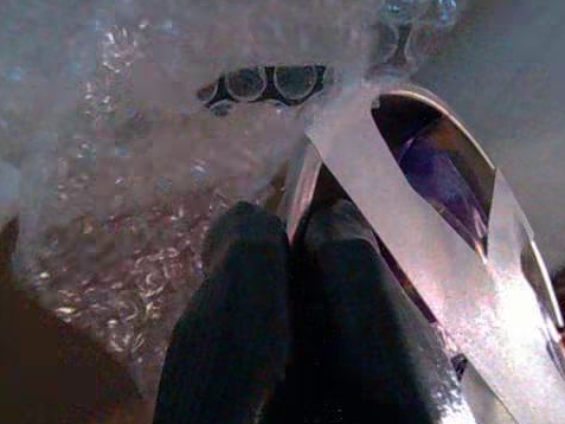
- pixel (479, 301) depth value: 13.4 centimetres.
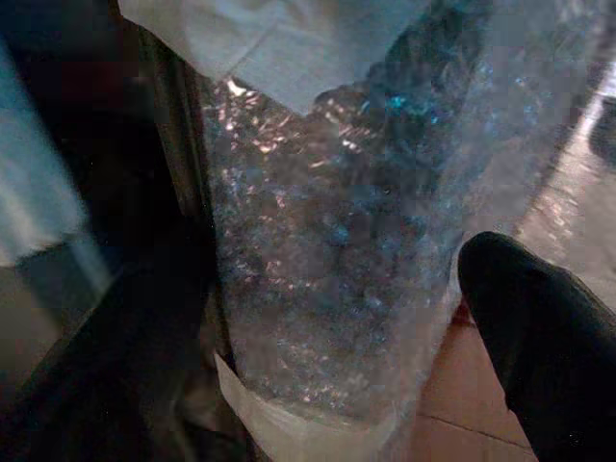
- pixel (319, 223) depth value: 8.5 centimetres.
